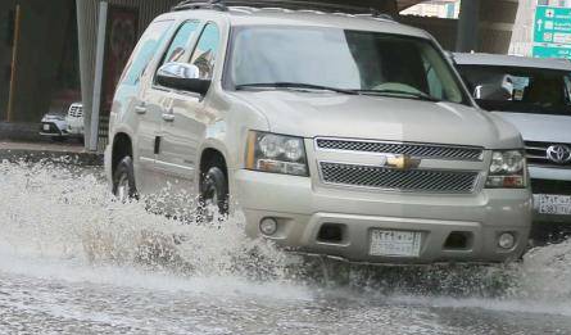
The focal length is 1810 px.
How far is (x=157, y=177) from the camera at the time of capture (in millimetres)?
13237

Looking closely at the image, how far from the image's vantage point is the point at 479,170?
11.7 meters

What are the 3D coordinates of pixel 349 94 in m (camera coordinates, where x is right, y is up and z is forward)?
(0.44, 0.50, 12.37)

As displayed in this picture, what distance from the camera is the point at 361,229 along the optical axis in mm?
11258

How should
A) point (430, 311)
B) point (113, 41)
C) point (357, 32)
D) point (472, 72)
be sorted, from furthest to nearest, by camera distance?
point (113, 41) → point (472, 72) → point (357, 32) → point (430, 311)

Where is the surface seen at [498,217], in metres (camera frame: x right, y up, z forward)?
(1.36, -0.32, 11.64)

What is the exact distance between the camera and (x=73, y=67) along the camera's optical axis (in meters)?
68.6

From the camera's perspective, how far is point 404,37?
13.4 metres

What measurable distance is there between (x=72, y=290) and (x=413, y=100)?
118 inches

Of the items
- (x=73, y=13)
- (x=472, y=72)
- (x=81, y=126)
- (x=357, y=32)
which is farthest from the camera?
(x=73, y=13)

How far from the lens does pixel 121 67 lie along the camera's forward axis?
33709mm

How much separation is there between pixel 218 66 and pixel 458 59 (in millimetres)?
5388

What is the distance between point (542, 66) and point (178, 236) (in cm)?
618

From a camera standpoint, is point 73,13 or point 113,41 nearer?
point 113,41

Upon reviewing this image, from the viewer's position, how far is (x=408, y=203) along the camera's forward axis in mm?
11381

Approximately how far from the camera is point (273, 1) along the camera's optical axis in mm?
14401

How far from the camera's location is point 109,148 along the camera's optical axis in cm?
1441

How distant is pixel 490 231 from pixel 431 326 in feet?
5.25

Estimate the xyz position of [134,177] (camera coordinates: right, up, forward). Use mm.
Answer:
(-1155, -78, 13802)

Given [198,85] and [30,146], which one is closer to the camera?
[198,85]

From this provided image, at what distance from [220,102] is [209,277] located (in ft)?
4.57

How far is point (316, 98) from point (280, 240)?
1.18 metres
